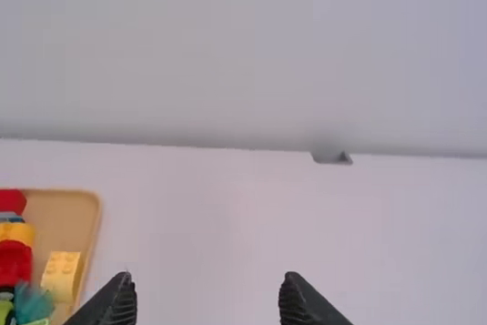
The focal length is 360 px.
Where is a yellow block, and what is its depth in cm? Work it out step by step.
Location: (61, 274)
Edge pixels: (55, 303), (65, 251)
Size in pixels = √((65 - 55)² + (303 - 251)²) = 53 px
Real size ≈ 5.3 cm
Depth = focal length · real size / size in pixels = 360 · 5.3 / 53 = 36.0 cm
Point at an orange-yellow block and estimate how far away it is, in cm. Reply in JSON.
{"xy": [5, 233], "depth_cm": 39.1}
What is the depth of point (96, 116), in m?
0.578
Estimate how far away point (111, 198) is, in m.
0.478
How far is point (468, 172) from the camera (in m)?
0.588
